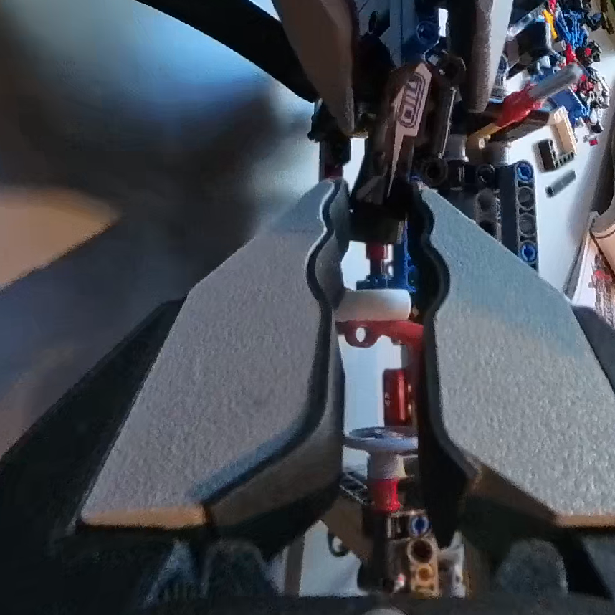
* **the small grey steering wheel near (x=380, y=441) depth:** 15.5 cm
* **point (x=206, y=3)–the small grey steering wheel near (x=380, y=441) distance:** 12.8 cm
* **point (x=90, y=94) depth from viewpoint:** 19.9 cm
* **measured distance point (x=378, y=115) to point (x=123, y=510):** 10.5 cm
